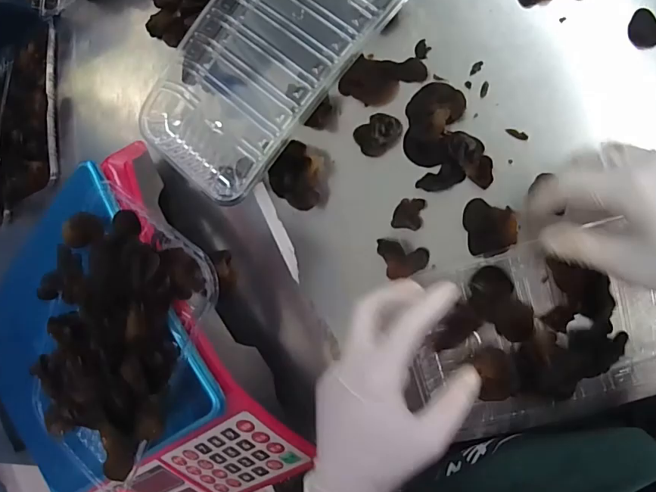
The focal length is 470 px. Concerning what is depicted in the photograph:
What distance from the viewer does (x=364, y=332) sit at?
282 millimetres

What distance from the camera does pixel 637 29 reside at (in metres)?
0.277

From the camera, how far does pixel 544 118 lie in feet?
1.049

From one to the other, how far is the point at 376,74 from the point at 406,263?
0.152 metres

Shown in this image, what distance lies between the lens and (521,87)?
317 mm

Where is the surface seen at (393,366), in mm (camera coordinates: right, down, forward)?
(38, 70, 263)

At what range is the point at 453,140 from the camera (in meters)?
0.329

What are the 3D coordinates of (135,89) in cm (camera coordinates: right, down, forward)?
(-20.3, -16.5, 44.0)

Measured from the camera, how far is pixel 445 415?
26.2 centimetres

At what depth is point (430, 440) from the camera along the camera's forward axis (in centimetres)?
25.7

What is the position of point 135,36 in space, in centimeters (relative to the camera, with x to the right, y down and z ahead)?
(-21.2, -22.9, 43.9)

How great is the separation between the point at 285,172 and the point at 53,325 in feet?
0.743

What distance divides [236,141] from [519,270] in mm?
245

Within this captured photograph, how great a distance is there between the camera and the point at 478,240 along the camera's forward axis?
0.331 metres

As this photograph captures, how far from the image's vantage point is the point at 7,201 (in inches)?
19.71
